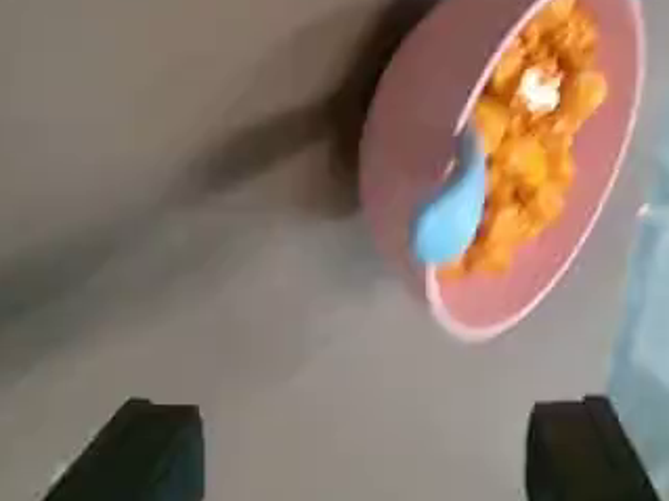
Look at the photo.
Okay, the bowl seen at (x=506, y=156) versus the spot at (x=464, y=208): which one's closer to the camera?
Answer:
Going with the spot at (x=464, y=208).
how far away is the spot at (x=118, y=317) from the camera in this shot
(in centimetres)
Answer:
The spot at (x=118, y=317) sits about 23.6 centimetres away.
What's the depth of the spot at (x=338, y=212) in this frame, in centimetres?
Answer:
Close to 29.5 centimetres.
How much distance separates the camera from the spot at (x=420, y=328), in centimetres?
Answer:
Approximately 38.6 centimetres.
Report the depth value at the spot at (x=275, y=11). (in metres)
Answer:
Maybe 0.229 metres.
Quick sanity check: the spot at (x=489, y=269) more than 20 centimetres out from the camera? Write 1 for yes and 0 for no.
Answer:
1
